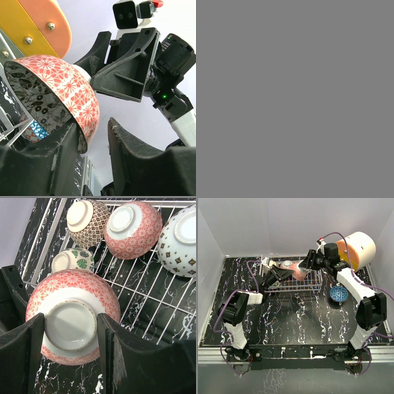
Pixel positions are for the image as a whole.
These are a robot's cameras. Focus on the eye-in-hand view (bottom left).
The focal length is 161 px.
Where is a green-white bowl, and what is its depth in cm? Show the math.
Position in the image: (72, 259)
Endpoints: (52, 260), (93, 260)
Apparent size = 93 - 52 = 41 px
Actual size ~ 9.8 cm
Distance from the camera = focal length * actual size / apparent size = 161 * 9.8 / 41 = 38.5 cm
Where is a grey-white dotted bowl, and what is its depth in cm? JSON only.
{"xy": [190, 239], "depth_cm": 21.8}
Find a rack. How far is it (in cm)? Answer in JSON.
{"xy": [154, 308], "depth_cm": 33.2}
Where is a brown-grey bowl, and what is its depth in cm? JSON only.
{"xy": [86, 220], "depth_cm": 34.7}
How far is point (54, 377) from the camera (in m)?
0.475
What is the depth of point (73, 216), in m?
0.360
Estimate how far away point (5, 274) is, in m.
0.236
